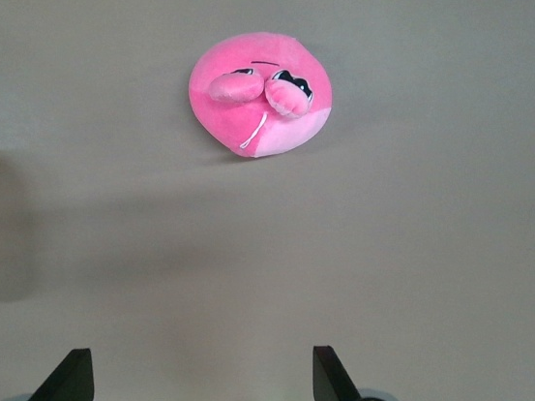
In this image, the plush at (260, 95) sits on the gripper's right.
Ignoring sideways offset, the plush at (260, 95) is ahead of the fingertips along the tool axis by 27.8 cm.
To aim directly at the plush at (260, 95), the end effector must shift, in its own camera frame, up.
